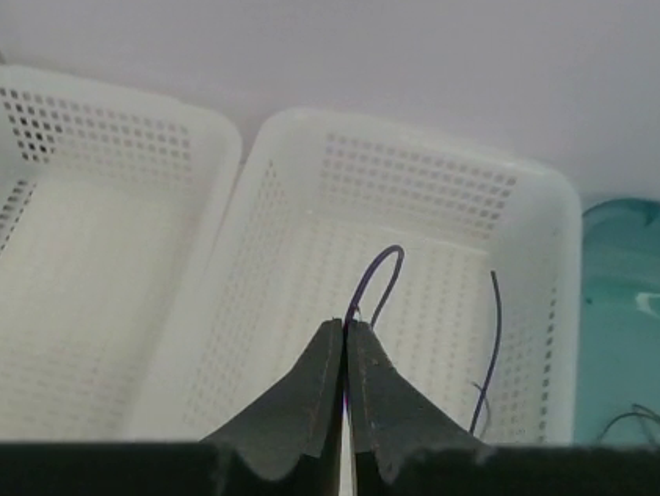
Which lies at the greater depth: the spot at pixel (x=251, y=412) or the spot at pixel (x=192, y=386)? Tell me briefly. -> The spot at pixel (x=192, y=386) lies farther out.
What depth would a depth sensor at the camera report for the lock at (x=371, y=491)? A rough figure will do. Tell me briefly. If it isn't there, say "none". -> none
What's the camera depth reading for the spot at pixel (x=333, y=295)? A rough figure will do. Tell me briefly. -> That's 0.54 m.
